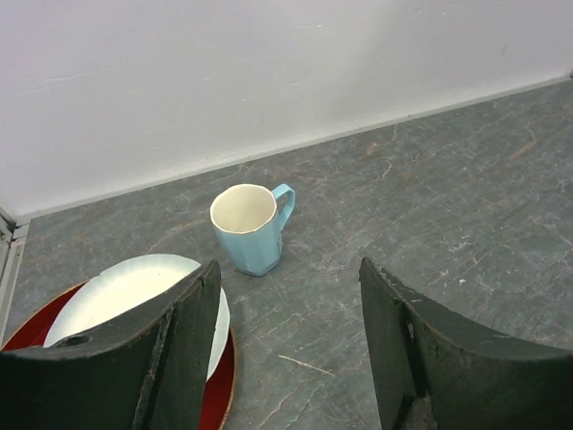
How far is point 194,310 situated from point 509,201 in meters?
0.591

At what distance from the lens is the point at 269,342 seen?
0.459 metres

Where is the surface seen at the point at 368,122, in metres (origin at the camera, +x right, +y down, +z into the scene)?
(0.162, -0.180, 0.740)

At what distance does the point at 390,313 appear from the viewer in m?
0.101

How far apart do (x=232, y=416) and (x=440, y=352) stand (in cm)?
40.1

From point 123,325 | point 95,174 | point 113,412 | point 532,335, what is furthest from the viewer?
point 95,174

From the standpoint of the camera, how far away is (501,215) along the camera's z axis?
55.2cm

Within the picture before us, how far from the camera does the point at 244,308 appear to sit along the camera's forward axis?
0.495m

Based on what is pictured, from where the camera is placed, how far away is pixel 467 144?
0.669 m

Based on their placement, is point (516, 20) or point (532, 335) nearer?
point (532, 335)

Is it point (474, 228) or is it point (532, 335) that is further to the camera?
point (474, 228)

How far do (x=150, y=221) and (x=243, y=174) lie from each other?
0.176m

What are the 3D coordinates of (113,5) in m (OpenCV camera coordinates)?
(-0.230, -0.279, 0.507)

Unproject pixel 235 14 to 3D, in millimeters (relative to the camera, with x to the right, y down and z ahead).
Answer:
(-74, -293, 556)

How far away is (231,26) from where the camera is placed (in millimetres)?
566

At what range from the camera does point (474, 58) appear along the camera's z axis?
0.718 m

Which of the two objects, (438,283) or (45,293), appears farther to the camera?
(45,293)

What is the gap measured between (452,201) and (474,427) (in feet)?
1.879

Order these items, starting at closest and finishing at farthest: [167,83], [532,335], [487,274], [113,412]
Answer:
[113,412] < [532,335] < [487,274] < [167,83]

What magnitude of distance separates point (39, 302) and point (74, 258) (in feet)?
0.255

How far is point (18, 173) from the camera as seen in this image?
24.74 inches

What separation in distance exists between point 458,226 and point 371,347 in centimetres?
47.8

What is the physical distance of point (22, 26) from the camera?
0.497 m
